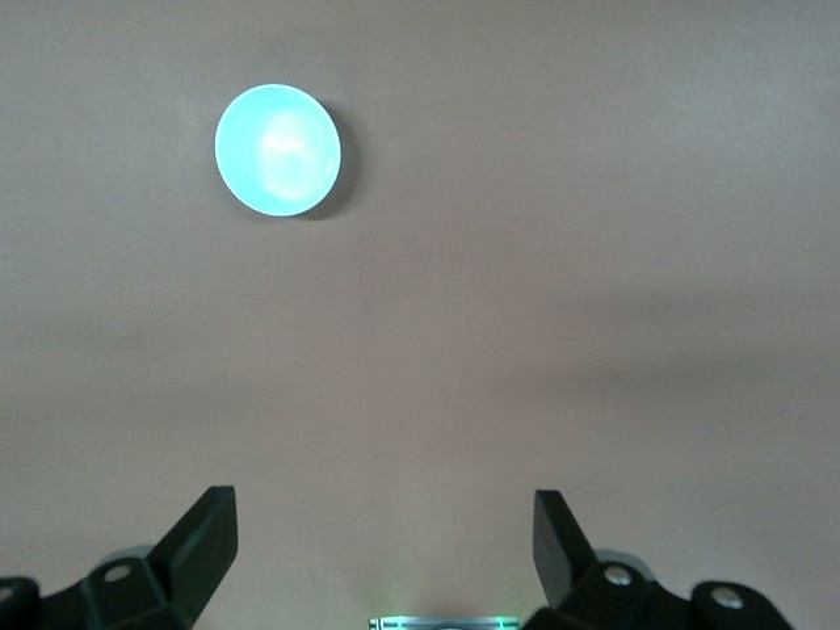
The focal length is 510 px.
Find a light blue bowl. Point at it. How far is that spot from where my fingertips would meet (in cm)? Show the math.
Where the fingertips would meet: pixel (389, 502), depth ≈ 16.4 cm
Light blue bowl: pixel (278, 147), depth ≈ 51.8 cm
Forward = object depth - fingertip depth = 51.8 - 16.4 = 35.4 cm
Right of the fingertips ≈ -13.7 cm
Down from the fingertips ≈ -23.3 cm
Distance = sqrt(forward^2 + right^2 + down^2) = sqrt(35.4^2 + (-13.7)^2 + (-23.3)^2) = 44.5 cm
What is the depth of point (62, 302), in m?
0.567
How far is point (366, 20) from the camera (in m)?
0.490
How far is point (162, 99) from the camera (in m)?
0.513
